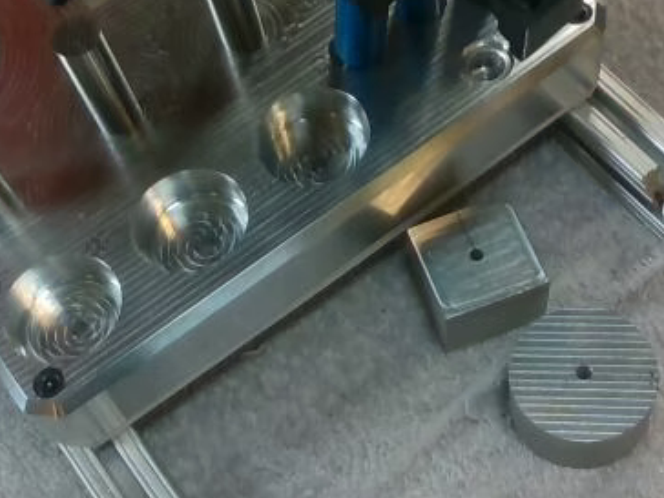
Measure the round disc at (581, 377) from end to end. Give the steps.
Actual size ≈ 5.4 cm
Edge pixels: (581, 309), (581, 467)
Apparent size = 467 - 309 = 158 px
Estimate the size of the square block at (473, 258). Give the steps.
Actual size ≈ 4.7 cm
Edge pixels: (455, 212), (503, 332)
Apparent size = sqrt((503 - 455)^2 + (332 - 212)^2) = 129 px
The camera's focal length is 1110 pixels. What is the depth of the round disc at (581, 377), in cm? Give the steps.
Distance from the camera = focal length * actual size / apparent size = 1110 * 5.4 / 158 = 37.9 cm
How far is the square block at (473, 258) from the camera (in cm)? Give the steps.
Distance from the camera = focal length * actual size / apparent size = 1110 * 4.7 / 129 = 40.4 cm
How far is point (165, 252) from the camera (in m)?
0.38
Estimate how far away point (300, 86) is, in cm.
40.0
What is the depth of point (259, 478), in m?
0.40
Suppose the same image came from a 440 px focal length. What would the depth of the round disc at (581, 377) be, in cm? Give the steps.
Distance from the camera = focal length * actual size / apparent size = 440 * 5.4 / 158 = 15.0 cm
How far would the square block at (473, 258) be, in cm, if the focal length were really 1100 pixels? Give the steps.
Distance from the camera = focal length * actual size / apparent size = 1100 * 4.7 / 129 = 40.1 cm
